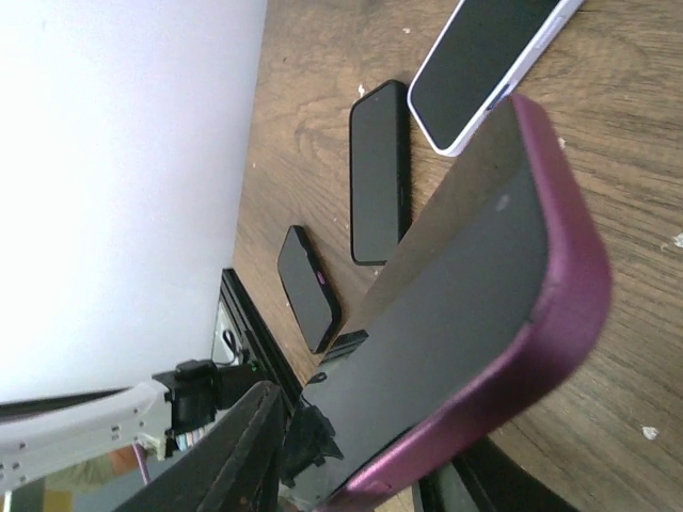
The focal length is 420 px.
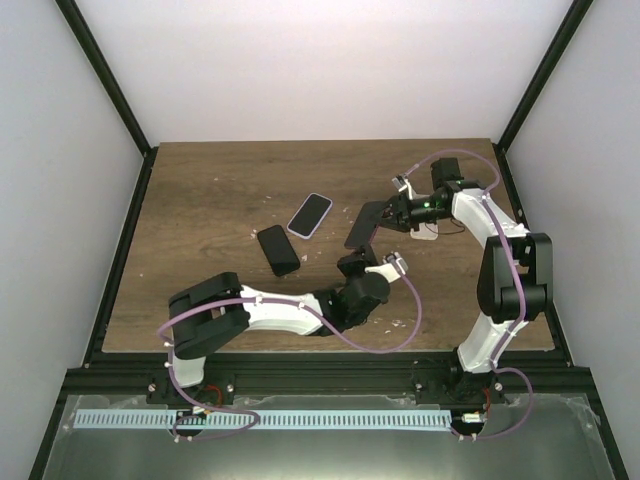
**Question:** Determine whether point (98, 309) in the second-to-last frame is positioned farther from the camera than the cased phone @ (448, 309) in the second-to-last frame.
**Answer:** yes

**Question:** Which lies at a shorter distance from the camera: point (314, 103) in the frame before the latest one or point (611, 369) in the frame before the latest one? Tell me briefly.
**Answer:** Point (611, 369) in the frame before the latest one.

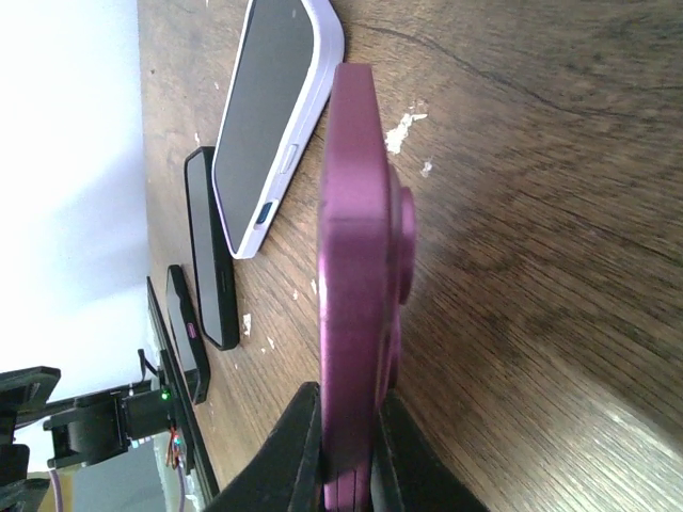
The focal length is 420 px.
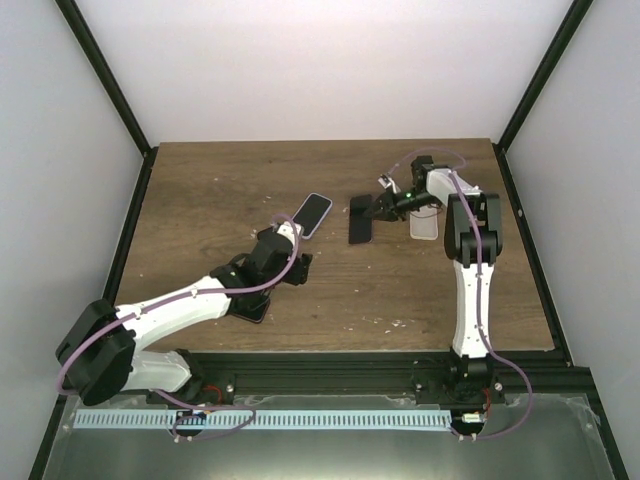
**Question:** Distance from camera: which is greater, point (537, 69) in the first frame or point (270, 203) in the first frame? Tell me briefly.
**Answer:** I'd go with point (270, 203) in the first frame.

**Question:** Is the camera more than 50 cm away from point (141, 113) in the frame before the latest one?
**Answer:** yes

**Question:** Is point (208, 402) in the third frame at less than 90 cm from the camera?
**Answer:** yes

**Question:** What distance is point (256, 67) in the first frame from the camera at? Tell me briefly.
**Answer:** 73.6 cm or so.

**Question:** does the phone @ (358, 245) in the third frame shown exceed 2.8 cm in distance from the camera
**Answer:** yes

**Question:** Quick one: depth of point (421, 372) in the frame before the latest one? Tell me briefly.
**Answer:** 13.5 cm, roughly.

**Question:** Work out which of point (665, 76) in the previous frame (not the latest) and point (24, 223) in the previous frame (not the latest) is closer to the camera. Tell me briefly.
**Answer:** Point (665, 76) in the previous frame (not the latest) is closer to the camera.

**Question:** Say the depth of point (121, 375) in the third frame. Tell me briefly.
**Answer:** Somewhere near 92.7 cm.

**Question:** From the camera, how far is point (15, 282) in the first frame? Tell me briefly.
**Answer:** It's 70.5 cm away.

